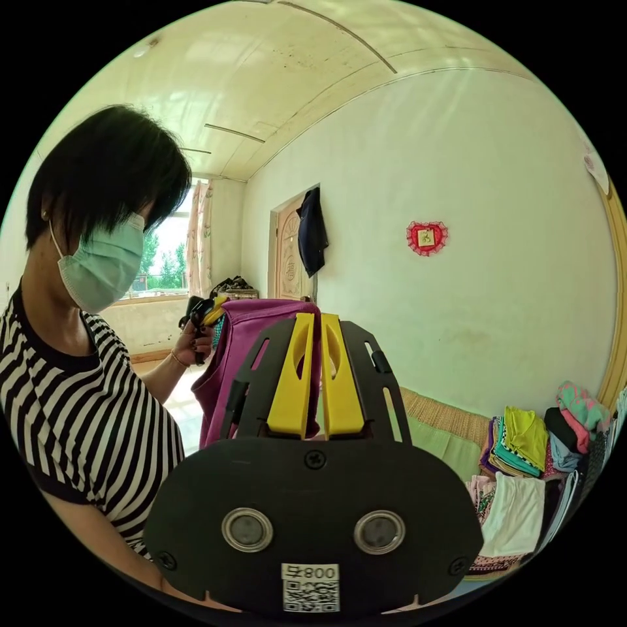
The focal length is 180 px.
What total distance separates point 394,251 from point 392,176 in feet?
1.74

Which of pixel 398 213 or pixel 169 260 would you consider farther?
pixel 169 260

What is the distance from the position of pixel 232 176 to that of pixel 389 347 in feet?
10.91

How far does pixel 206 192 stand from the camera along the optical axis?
6.897ft

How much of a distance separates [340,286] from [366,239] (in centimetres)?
39.7

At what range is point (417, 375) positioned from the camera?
98.2 centimetres

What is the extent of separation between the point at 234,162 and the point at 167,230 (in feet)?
4.52

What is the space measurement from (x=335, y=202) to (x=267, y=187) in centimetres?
137.3

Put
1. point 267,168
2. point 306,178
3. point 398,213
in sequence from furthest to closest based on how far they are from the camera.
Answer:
1. point 267,168
2. point 306,178
3. point 398,213

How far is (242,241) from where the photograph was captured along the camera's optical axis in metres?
2.68

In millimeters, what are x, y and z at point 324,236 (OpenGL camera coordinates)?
(100, 661, -1403)

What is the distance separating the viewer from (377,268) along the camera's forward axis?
3.687 ft

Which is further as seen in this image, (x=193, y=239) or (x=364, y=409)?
(x=193, y=239)

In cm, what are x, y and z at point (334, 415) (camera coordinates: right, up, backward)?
(0.8, -3.6, -6.3)

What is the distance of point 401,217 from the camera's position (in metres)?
0.94

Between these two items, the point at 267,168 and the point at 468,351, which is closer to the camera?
the point at 468,351

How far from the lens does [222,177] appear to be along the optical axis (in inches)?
88.44

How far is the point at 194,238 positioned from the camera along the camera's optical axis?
2.19 m

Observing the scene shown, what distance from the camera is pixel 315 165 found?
1410 millimetres

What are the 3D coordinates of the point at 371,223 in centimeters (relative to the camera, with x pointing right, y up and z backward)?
(39.9, 63.9, -110.0)

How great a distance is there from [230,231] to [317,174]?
1.78m

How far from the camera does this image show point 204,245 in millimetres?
2283

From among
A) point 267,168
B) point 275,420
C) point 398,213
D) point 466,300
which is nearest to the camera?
point 275,420
